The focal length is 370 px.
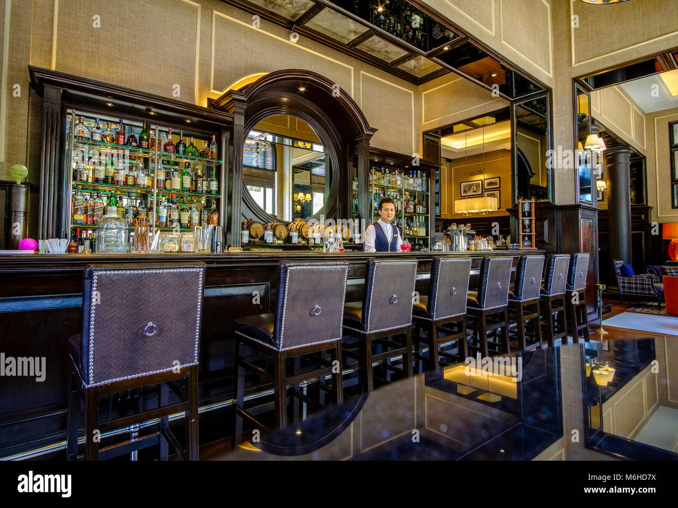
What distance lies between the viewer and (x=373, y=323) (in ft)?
6.89

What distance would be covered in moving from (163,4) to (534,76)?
14.9 feet

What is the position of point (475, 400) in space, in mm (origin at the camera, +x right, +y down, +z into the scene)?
(258, 277, 708)

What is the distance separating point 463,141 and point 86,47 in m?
8.50

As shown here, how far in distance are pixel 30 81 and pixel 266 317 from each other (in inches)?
121

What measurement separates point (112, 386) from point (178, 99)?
3.58m

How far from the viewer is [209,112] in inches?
147

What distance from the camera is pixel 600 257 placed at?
9395mm

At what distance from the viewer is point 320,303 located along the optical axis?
182 centimetres

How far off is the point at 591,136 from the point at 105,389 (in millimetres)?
6333

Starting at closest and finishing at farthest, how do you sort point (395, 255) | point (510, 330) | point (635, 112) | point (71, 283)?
point (71, 283) → point (395, 255) → point (510, 330) → point (635, 112)

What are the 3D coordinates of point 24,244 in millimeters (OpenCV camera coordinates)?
(-1707, -53, 2020)

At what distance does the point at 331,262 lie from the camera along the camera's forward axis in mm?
1815

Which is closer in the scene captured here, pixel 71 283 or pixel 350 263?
pixel 71 283

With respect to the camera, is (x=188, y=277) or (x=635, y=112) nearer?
(x=188, y=277)

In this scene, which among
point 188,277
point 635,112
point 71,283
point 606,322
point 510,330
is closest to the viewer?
point 188,277

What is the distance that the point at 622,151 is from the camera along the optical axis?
835 centimetres

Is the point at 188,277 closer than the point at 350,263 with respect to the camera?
Yes

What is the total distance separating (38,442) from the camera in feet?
5.60

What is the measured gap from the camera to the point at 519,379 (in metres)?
0.83

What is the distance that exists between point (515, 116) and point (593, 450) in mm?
5948

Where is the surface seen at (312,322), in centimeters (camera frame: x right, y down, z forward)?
(-13, 34, 182)

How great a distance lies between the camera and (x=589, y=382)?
0.82 m
